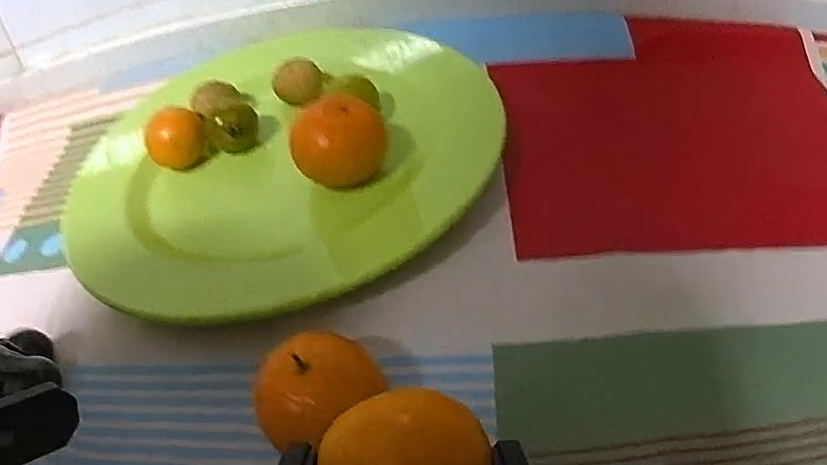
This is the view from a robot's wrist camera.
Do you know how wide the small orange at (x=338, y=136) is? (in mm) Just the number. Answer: 41
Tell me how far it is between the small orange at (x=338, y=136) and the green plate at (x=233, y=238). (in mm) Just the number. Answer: 62
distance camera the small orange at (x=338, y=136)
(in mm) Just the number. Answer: 227
